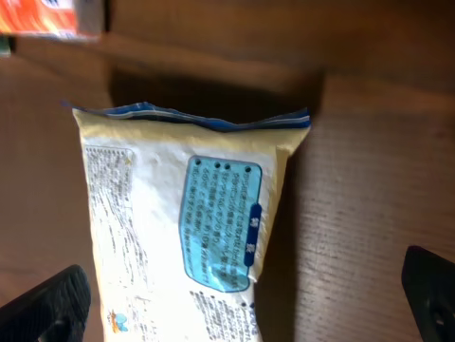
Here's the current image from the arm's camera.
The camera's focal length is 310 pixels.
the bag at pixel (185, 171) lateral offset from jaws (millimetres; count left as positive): +23
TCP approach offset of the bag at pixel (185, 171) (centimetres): 5
